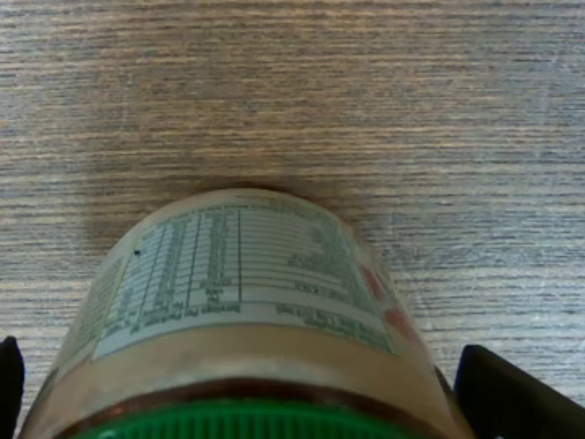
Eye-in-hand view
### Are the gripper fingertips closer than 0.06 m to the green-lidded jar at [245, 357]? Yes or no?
Yes

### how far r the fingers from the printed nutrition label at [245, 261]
2.5 cm

